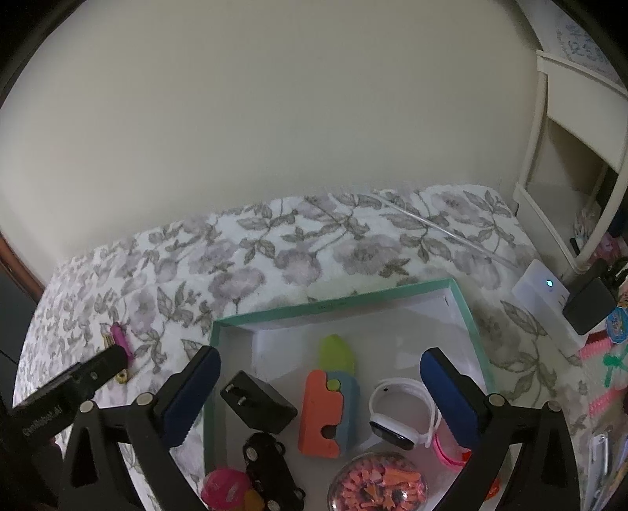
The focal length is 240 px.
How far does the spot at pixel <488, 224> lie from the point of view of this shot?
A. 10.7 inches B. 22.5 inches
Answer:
A
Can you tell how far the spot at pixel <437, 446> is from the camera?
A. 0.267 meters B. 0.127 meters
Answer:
B
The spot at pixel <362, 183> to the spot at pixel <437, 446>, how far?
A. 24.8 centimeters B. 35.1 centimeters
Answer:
B
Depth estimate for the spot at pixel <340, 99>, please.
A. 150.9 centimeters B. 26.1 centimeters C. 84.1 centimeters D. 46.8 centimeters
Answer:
B
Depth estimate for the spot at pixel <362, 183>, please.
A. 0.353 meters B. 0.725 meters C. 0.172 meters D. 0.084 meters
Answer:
A
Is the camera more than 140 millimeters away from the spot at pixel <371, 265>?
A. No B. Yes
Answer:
B
